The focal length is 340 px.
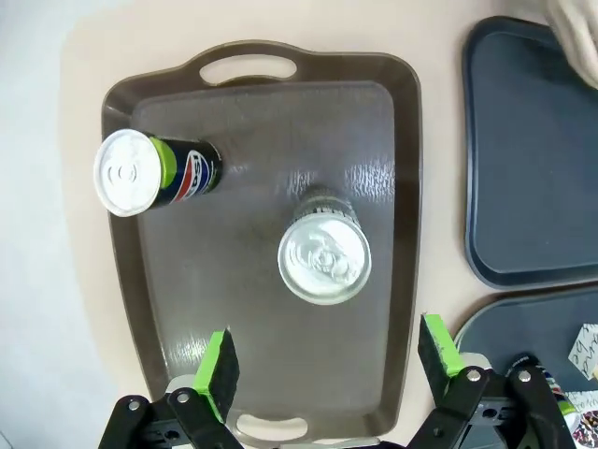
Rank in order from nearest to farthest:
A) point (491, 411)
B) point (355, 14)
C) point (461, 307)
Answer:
1. point (491, 411)
2. point (355, 14)
3. point (461, 307)

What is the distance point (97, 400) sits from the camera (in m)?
0.403

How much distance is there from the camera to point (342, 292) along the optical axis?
0.627 feet

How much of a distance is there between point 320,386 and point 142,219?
261mm

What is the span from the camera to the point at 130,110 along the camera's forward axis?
0.913ft

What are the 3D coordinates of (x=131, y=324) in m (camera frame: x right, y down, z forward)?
(-0.186, 0.088, 0.320)

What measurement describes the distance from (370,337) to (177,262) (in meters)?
0.210

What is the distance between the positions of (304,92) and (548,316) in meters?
0.358

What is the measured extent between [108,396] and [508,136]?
0.588 metres

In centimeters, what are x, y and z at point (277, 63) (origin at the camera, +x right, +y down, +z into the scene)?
(-2.5, -15.4, 26.3)

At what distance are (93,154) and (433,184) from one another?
0.338m

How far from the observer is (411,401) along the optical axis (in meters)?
0.356

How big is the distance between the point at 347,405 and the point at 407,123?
30.8 centimetres

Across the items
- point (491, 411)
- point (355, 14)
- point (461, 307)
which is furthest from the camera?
point (461, 307)

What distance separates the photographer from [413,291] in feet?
0.950

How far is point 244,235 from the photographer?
308 mm

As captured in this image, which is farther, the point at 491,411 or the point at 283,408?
the point at 283,408

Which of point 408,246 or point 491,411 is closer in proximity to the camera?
point 491,411

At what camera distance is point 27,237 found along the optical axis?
332 millimetres

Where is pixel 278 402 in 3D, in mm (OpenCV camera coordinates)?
(-31, 189, 364)

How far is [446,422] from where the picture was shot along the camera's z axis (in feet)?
0.236

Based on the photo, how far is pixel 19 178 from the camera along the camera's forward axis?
31.0cm

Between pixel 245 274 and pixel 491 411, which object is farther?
pixel 245 274
